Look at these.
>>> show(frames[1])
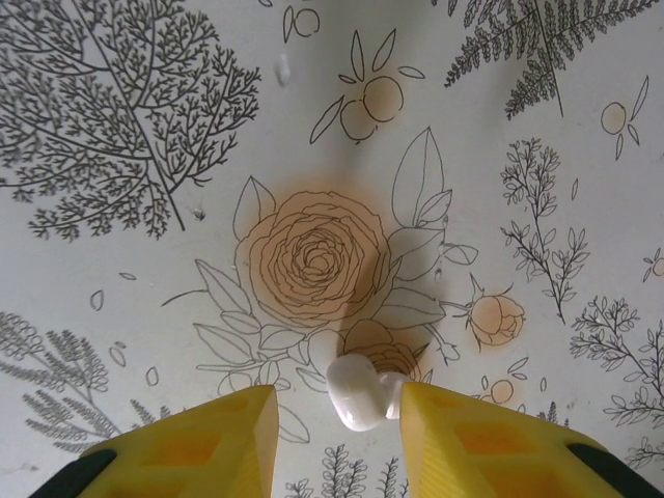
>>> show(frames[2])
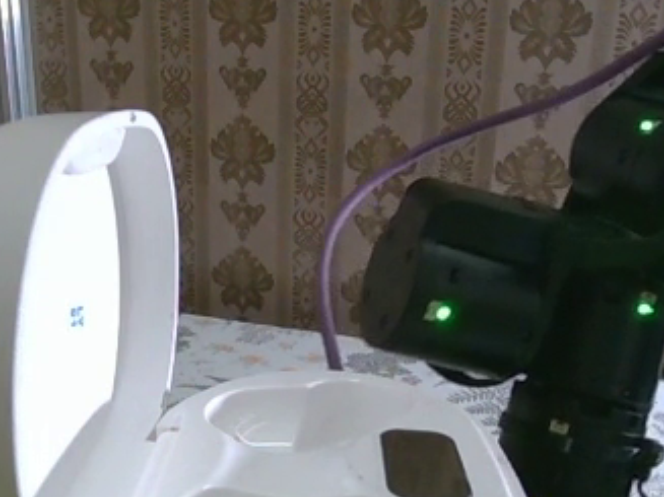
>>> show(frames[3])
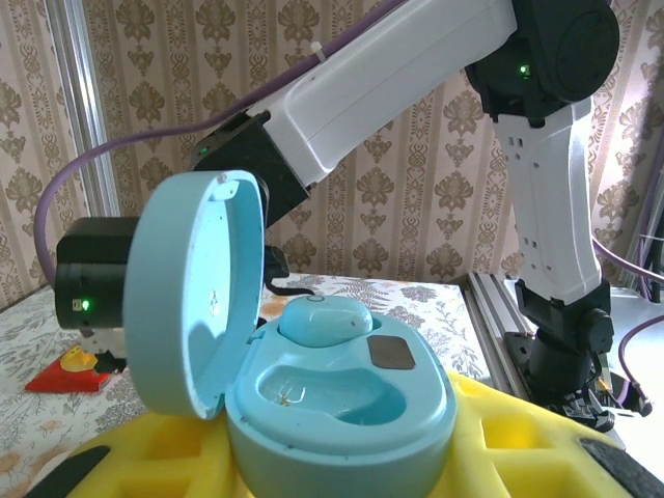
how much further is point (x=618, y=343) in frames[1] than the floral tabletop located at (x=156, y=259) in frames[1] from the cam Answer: roughly 3.4 cm
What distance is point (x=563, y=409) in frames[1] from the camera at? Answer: roughly 13.7 cm
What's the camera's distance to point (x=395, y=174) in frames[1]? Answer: roughly 10.5 cm
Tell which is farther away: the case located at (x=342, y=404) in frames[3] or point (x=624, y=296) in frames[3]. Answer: point (x=624, y=296) in frames[3]
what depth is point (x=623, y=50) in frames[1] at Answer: roughly 10.7 cm
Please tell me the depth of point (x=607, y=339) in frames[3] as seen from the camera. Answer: roughly 41.2 cm
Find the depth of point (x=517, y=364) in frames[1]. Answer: roughly 12.8 cm
